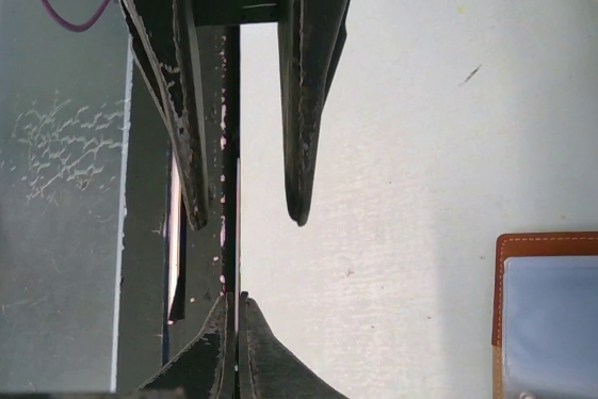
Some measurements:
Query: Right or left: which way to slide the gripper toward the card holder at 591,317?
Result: right
